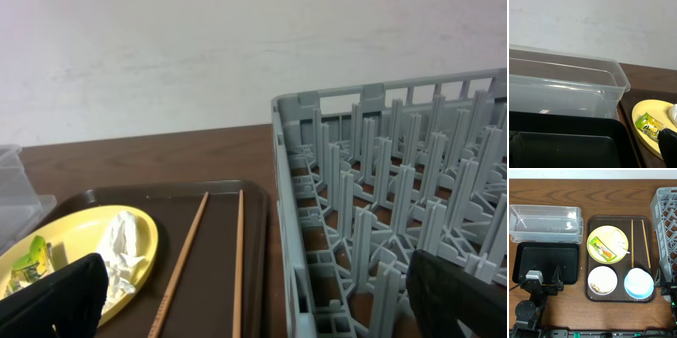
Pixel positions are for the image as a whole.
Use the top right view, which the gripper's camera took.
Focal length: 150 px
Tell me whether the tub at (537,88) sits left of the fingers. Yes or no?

yes

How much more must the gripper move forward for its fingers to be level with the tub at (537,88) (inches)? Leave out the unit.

6.6

